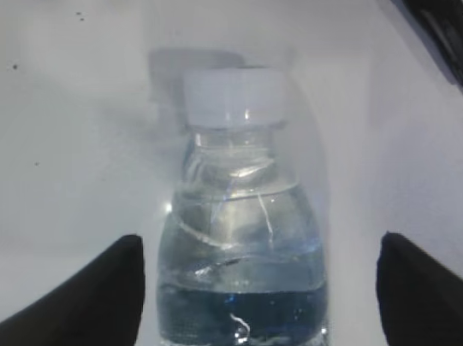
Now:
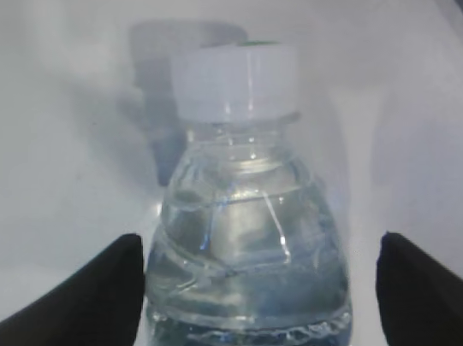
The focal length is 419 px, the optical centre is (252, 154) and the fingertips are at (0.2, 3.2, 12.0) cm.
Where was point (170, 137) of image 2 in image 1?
[181, 141]
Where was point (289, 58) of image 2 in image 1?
[278, 79]
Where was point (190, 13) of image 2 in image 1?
[200, 42]
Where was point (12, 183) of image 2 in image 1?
[48, 181]
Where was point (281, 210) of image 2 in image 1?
[272, 208]
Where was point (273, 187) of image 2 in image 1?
[265, 187]
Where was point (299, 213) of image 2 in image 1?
[287, 210]
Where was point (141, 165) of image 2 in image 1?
[156, 165]
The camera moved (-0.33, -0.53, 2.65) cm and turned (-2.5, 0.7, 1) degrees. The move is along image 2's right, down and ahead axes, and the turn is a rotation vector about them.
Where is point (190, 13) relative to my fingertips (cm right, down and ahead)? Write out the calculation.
Match in image 1: (200, 42)
Lens distortion: small
Corrected for the turn = (200, 42) rotated by (2.5, -0.7, -1) degrees = (192, 23)
Parallax in y = 23 − 13 = 10 px
Pixels from centre = 23 − 154 = -131 px
Depth = (focal length × move down − pixels from centre × move ahead) ÷ parallax = (419 × (-0.53) − (-131) × 2.65) ÷ 10 = (-222.07 − (-347.15)) ÷ 10 = 125.08 ÷ 10 = 12.5 cm
Right of the camera = (x − centre x) × depth ÷ focal length = (190 − 252) × 12.5 ÷ 419 = -1.8 cm
Down from the camera = (y − centre y) × depth ÷ focal length = (13 − 154) × 12.5 ÷ 419 = -4.2 cm
From the fingertips = (right, down, depth) − fingertips = (-1.8, -4.2, 12.5) − (0.2, 3.2, 12.0) = (-2.0, -7.4, 0.5) cm
Is that point where the fingertips would close? no
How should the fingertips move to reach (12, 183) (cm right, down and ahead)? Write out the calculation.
Match in image 1: (48, 181)
Lens distortion: small
Corrected for the turn = (48, 181) rotated by (2.5, -0.7, -1) degrees = (42, 166)
Parallax in x = 42 − 12 = 30 px
Pixels from centre = 42 − 252 = -210 px
Depth = (focal length × move right − pixels from centre × move ahead) ÷ parallax = (419 × (-0.33) − (-210) × 2.65) ÷ 30 = (-138.27 − (-556.5)) ÷ 30 = 418.23 ÷ 30 = 13.9 cm
Right of the camera = (x − centre x) × depth ÷ focal length = (12 − 252) × 13.9 ÷ 419 = -8.0 cm
Down from the camera = (y − centre y) × depth ÷ focal length = (183 − 154) × 13.9 ÷ 419 = 1.0 cm
From the fingertips = (right, down, depth) − fingertips = (-8.0, 1.0, 13.9) − (0.2, 3.2, 12.0) = (-8.2, -2.2, 1.9) cm
Is that point where the fingertips would close? no
